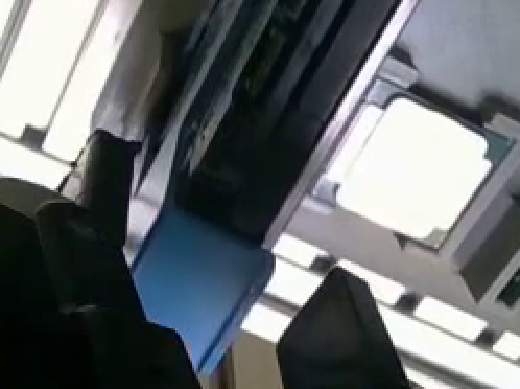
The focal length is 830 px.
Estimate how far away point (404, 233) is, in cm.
29.8
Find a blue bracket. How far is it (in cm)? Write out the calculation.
Pixel: (199, 277)
Opposite edges: (138, 256), (243, 316)
Span in the image = √((243 - 138)² + (316 - 256)²) = 121 px
Real span ≈ 2.1 cm
Depth = focal length × real span / span in the image = 830 × 2.1 / 121 = 14.4 cm
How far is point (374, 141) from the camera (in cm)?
28.1
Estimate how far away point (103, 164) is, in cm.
14.2
